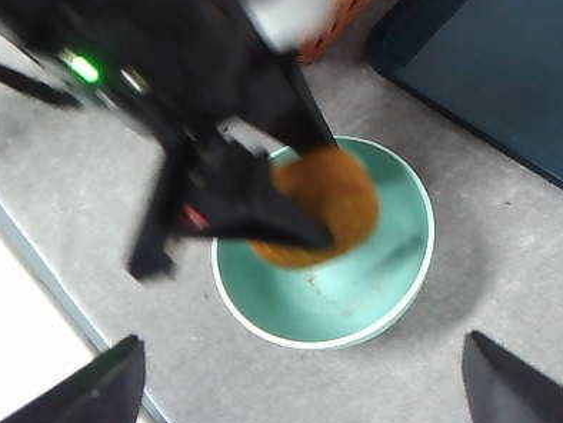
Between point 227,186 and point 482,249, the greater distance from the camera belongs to point 482,249.
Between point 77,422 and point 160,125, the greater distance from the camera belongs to point 160,125.
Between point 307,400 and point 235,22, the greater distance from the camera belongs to point 307,400.
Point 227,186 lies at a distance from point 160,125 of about 3.4 cm.
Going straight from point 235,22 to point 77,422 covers 15.1 cm.
